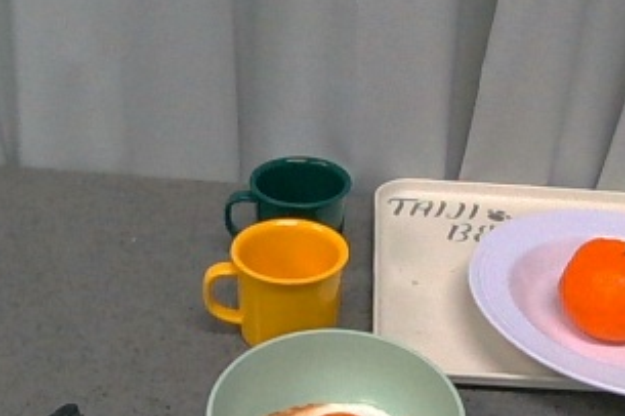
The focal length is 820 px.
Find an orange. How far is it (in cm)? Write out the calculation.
Location: (617, 279)
Edge pixels: (605, 341), (620, 240)
Apparent span = sqrt((620 - 605)**2 + (341 - 240)**2) = 102 px
Real span ~ 7.1 cm
Depth = focal length * real span / apparent span = 820 * 7.1 / 102 = 57.1 cm
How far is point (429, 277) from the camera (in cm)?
63.6
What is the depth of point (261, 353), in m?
0.47
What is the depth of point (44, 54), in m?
0.70
